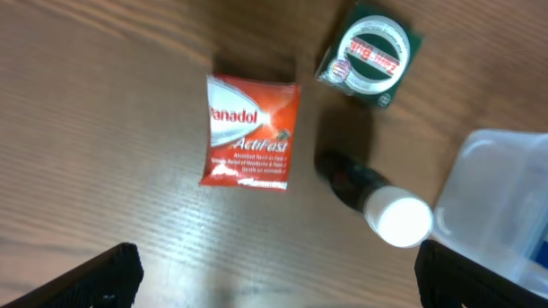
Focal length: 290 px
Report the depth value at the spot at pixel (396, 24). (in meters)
0.223

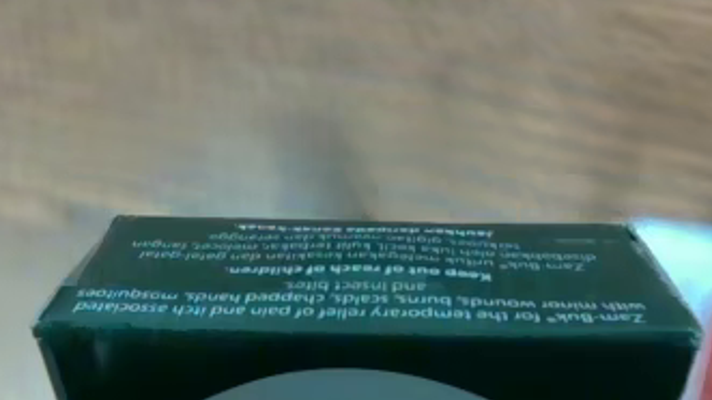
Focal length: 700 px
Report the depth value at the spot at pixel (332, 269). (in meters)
0.071

